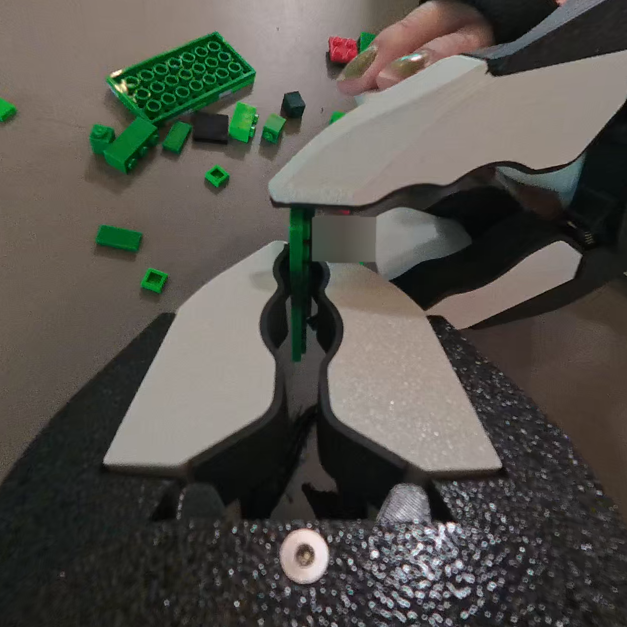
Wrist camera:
**Question:** Q: distance between the black tile seen at column 210, row 127 and the red brick seen at column 342, row 49? Roughly is fine.
**Answer:** 9 cm.

**Question:** Q: distance between the thin green plate assembly seen at column 298, row 279 and the large studded green plate seen at column 181, row 79? Roughly is fine.
**Answer:** 14 cm.

**Question:** Q: distance between the spot at pixel column 258, row 591 and the spot at pixel column 492, row 410? Roughly is fine.
**Answer:** 5 cm.

**Question:** Q: distance between the spot at pixel column 414, row 101 and the spot at pixel column 36, row 41? Roughly is fine.
**Answer:** 19 cm.

**Question:** Q: distance between the spot at pixel column 524, row 23 and the spot at pixel column 68, row 103? Roughly is fine.
**Answer:** 18 cm.

**Question:** What depth does the camera see the thin green plate assembly seen at column 298, row 279 at? Roughly is fine.
**Answer:** 12 cm.

**Question:** Which sits further from the lens, the red brick seen at column 342, row 49 or the large studded green plate seen at column 181, row 79?
**Answer:** The red brick.

**Question:** Estimate the camera's range to the black tile seen at column 210, row 127. Roughly is fine.
**Answer:** 18 cm.

